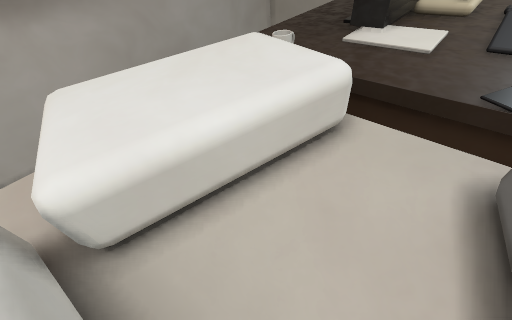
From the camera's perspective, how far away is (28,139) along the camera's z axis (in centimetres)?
148.4

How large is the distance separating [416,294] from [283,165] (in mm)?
236

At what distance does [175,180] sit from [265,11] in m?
2.757

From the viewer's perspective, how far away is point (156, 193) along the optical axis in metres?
0.280

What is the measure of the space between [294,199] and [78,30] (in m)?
1.845

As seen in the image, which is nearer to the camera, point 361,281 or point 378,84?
point 361,281

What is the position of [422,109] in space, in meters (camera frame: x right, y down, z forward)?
(0.434, -0.132, 0.589)

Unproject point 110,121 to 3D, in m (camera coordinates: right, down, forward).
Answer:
(-0.192, -0.051, 0.299)

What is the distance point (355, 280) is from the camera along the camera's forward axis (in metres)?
0.252

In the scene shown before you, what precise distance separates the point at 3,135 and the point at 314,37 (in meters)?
1.891

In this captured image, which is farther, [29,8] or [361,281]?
[29,8]

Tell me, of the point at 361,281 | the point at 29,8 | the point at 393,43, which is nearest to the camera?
the point at 361,281

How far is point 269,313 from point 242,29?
8.580 feet

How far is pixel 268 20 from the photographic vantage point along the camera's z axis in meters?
2.566

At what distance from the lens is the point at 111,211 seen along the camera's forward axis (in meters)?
0.259

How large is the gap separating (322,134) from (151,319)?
0.383 metres

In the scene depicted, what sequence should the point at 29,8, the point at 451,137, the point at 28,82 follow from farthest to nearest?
the point at 28,82 > the point at 29,8 > the point at 451,137

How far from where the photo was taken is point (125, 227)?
28.2cm

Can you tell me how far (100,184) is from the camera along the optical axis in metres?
0.239

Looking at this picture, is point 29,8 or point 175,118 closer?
point 175,118

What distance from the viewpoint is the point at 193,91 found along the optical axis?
1.111 feet

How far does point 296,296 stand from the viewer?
9.69 inches

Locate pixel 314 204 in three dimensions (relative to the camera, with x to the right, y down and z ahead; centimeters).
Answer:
(8.5, 6.5, 32.8)
